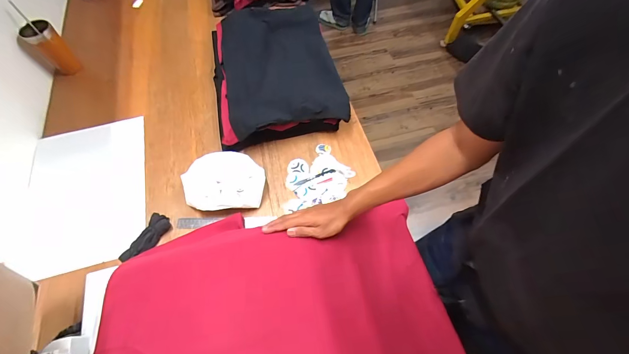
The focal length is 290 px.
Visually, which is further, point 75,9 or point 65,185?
point 75,9

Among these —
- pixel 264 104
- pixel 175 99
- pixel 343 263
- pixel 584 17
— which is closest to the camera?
pixel 584 17

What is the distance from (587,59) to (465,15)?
2.28m

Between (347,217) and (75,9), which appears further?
(75,9)

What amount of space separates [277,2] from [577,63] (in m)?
1.07

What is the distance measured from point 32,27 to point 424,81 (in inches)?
78.97

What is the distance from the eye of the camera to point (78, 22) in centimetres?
102.8

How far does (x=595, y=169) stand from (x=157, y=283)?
0.65 meters

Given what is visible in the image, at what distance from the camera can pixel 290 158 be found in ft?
2.66

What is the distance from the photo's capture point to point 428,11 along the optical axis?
246.3cm

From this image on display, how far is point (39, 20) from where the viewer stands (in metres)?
0.86

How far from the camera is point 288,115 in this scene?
29.56 inches

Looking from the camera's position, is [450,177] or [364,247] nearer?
[450,177]

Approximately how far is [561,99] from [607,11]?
7.3 cm

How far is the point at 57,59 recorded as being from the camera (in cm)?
90.5

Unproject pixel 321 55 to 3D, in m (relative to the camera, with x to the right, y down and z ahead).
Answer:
(0.020, -0.370, 0.889)

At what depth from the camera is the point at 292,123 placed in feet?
2.56

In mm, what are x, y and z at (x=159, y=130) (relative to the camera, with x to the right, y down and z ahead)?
(-448, -135, 847)

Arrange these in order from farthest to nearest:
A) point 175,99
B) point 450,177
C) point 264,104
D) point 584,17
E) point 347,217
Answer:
point 175,99
point 264,104
point 347,217
point 450,177
point 584,17

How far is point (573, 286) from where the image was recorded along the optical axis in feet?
0.94

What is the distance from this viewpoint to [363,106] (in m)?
1.90

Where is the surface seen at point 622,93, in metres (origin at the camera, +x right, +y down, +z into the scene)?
(0.231, -0.063, 0.220)

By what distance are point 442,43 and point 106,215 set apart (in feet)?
7.88
